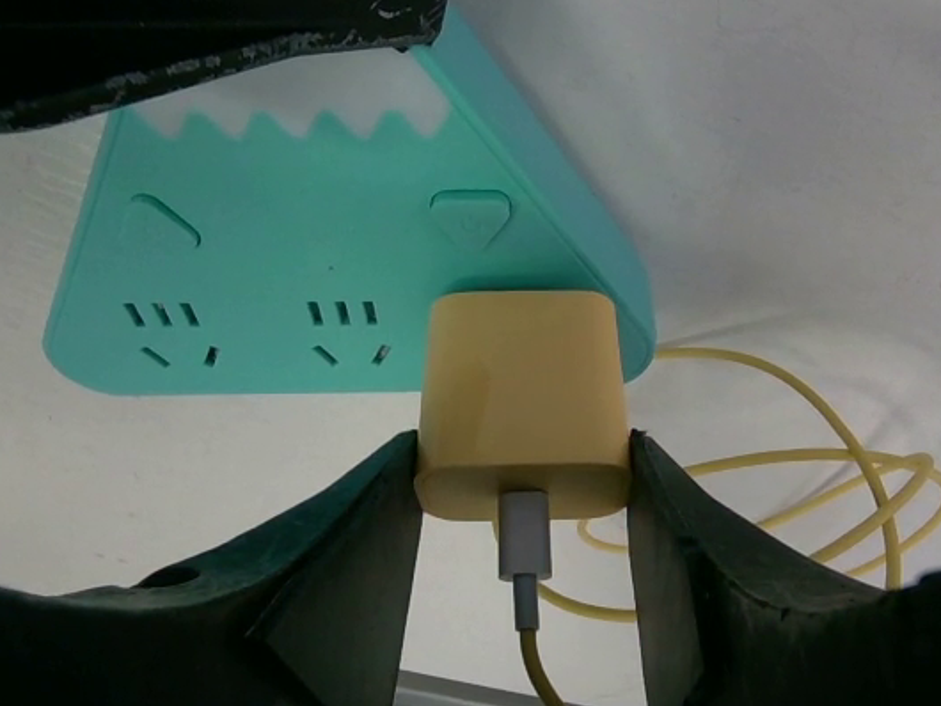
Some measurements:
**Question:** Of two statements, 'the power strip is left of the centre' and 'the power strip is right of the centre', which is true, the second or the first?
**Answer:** the first

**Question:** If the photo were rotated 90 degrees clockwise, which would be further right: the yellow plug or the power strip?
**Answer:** the power strip

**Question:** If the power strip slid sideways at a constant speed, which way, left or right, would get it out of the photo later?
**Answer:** right

